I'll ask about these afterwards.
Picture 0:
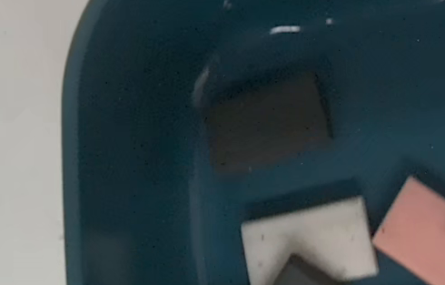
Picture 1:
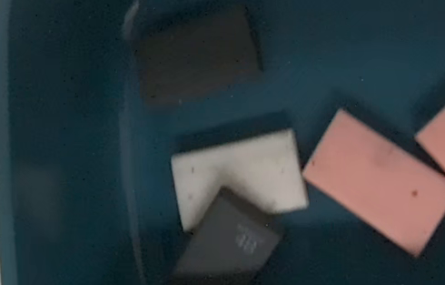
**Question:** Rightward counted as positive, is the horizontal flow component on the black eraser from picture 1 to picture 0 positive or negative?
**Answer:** Positive

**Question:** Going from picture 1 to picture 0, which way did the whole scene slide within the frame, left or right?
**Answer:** Right

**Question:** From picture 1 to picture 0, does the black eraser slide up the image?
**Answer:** No

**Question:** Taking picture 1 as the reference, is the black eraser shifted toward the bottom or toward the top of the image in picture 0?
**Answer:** Toward the bottom

